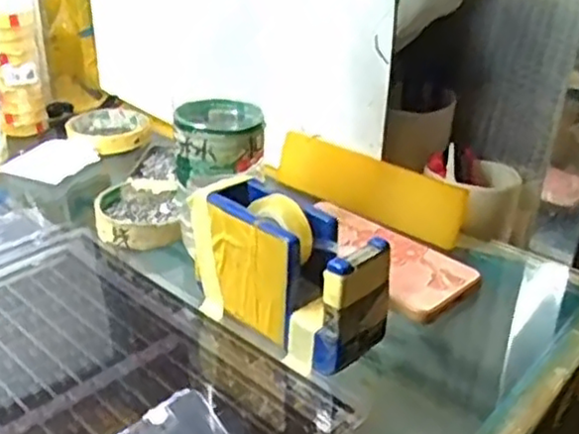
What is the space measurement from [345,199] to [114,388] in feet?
0.977

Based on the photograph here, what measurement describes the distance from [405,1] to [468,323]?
1.104 ft

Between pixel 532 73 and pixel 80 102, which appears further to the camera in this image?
pixel 80 102

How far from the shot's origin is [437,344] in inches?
28.97

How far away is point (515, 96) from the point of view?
632mm

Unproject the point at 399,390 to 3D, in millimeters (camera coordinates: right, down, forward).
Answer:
(104, 165, 651)

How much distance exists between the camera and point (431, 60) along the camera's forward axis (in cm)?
70.5

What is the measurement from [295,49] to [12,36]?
309 mm

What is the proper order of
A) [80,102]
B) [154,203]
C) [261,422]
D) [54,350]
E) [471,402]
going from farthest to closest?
1. [80,102]
2. [471,402]
3. [154,203]
4. [54,350]
5. [261,422]

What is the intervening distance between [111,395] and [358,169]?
309 millimetres

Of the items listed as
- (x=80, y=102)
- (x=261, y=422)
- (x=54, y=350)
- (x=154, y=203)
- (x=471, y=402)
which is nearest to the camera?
(x=261, y=422)

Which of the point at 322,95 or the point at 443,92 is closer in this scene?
the point at 322,95

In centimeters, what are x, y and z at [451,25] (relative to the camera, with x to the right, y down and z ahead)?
(15.8, -18.7, 67.0)

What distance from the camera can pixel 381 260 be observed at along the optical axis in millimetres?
399

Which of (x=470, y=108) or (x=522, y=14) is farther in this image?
(x=470, y=108)

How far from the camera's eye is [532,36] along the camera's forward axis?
23.46 inches

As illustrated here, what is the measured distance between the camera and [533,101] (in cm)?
61.5

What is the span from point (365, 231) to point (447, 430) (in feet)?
0.703

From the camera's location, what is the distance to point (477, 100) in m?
0.673

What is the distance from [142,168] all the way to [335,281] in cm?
33.6

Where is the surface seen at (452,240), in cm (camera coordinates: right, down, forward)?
(13.4, 1.9, 56.6)

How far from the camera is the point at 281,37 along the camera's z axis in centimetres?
64.8

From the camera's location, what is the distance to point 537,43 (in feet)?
1.946
